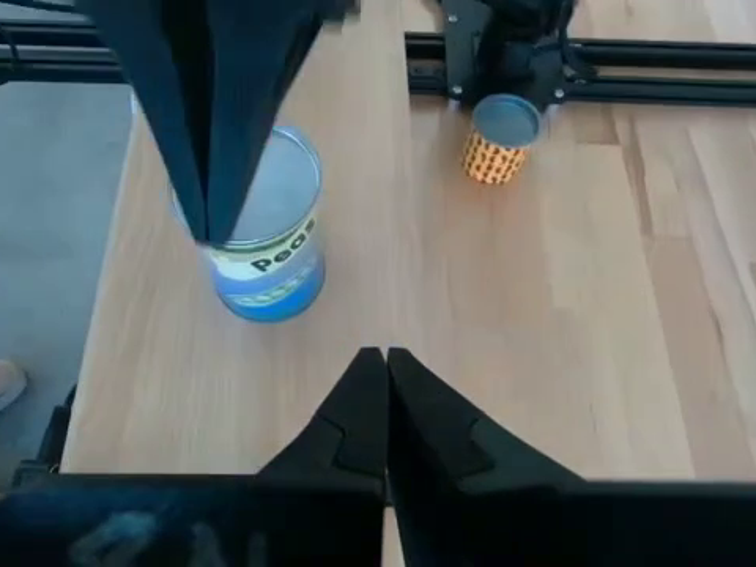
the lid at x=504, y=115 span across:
0.06 m.
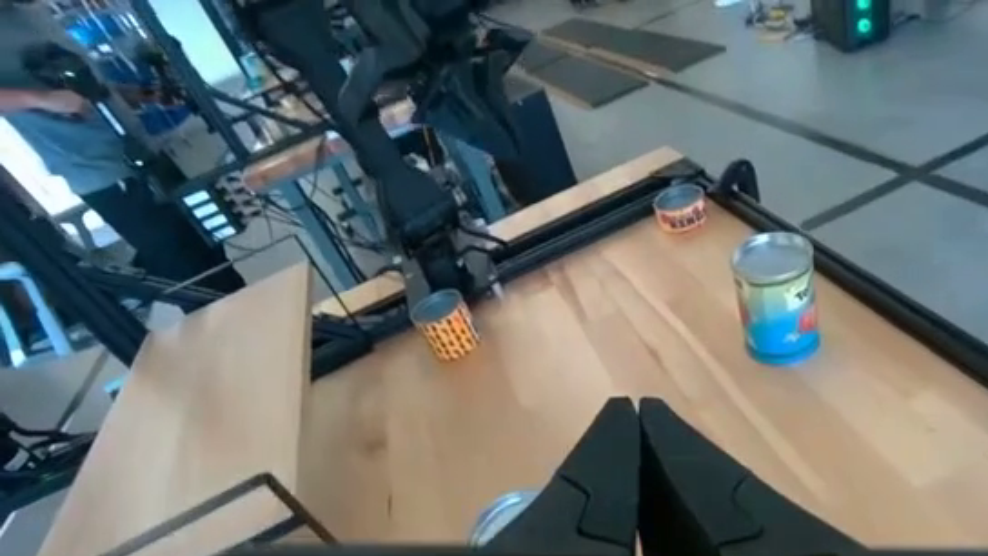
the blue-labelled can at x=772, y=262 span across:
0.06 m.
